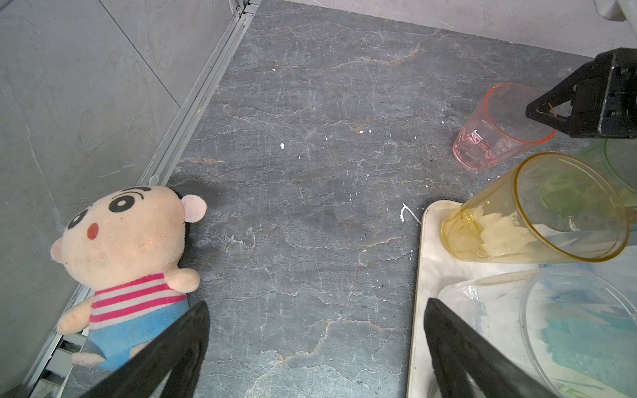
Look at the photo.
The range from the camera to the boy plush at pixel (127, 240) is 21.6 cm.
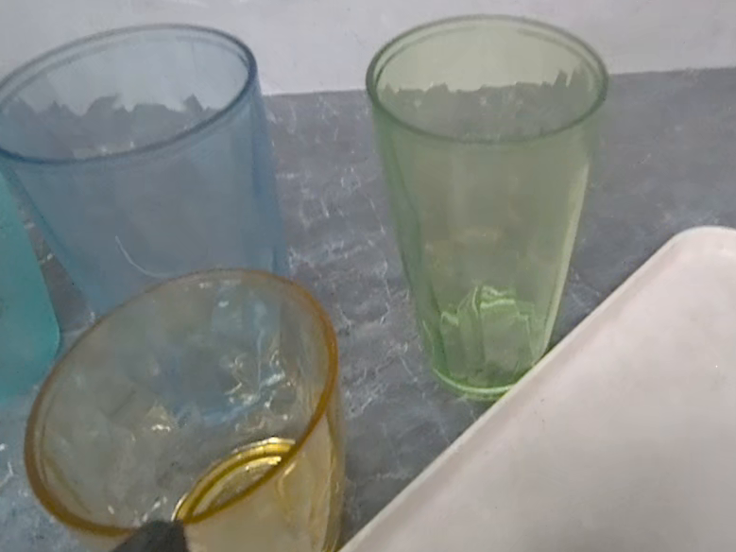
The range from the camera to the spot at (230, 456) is 29.3 cm.
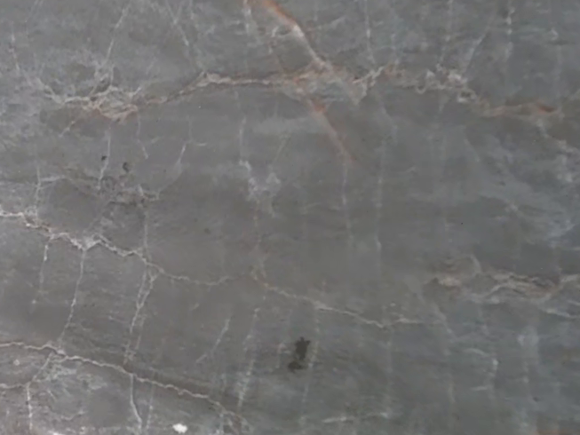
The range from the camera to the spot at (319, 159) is 18.8 cm.
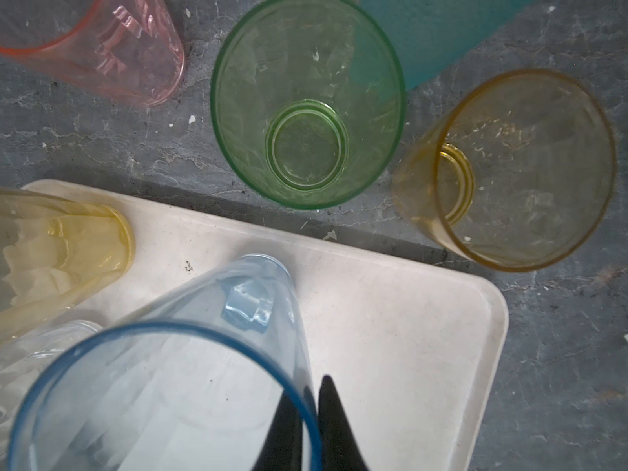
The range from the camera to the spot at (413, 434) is 22.4 cm.
